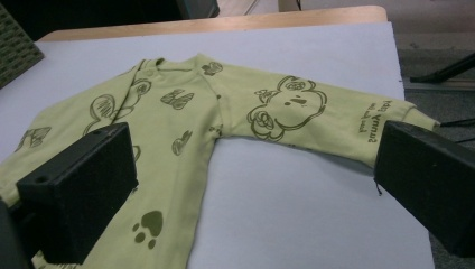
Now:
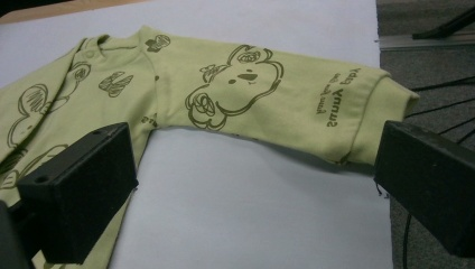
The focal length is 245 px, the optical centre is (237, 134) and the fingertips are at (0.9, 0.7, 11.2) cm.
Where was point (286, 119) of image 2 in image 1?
[336, 134]
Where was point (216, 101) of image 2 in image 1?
[275, 118]
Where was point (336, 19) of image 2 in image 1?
[365, 61]
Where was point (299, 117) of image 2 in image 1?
[345, 134]
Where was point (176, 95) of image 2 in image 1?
[236, 111]
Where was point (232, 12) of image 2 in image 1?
[275, 49]
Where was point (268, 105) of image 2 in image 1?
[321, 124]
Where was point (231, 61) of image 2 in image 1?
[280, 87]
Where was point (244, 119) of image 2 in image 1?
[300, 133]
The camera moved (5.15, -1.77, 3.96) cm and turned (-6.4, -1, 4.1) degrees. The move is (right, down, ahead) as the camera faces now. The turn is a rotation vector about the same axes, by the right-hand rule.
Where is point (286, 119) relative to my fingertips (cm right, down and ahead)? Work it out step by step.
Match in image 1: (336, 134)
Lens distortion: small
With the camera's turn undone = (336, 134) rotated by (6.4, 1, -4.1) degrees = (341, 99)
Parallax in x = 341 - 286 = 55 px
Pixels from centre = 341 - 237 = 104 px
Depth = (focal length * move right - pixels from centre * move ahead) / parallax = (245 * 5.15 - 104 * 3.96) / 55 = (1261.75 - 411.84) / 55 = 849.91 / 55 = 15.5 cm
Right of the camera = (x - centre x) * depth / focal length = (286 - 237) * 15.5 / 245 = 3.1 cm
Down from the camera = (y - centre y) * depth / focal length = (119 - 134) * 15.5 / 245 = -0.9 cm
From the fingertips = (right, down, depth) - fingertips = (3.1, -0.9, 15.5) - (0.9, 0.7, 11.2) = (2.2, -1.6, 4.3) cm
Between the fingers? no
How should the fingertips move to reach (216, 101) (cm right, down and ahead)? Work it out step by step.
Match in image 1: (275, 118)
Lens distortion: small
With the camera's turn undone = (275, 118) rotated by (6.4, 1, -4.1) degrees = (278, 87)
Parallax in x = 278 - 216 = 62 px
Pixels from centre = 278 - 237 = 41 px
Depth = (focal length * move right - pixels from centre * move ahead) / parallax = (245 * 5.15 - 41 * 3.96) / 62 = (1261.75 - 162.36) / 62 = 1099.39 / 62 = 17.7 cm
Right of the camera = (x - centre x) * depth / focal length = (216 - 237) * 17.7 / 245 = -1.5 cm
Down from the camera = (y - centre y) * depth / focal length = (101 - 134) * 17.7 / 245 = -2.4 cm
From the fingertips = (right, down, depth) - fingertips = (-1.5, -2.4, 17.7) - (0.9, 0.7, 11.2) = (-2.4, -3.1, 6.5) cm
Between the fingers? no
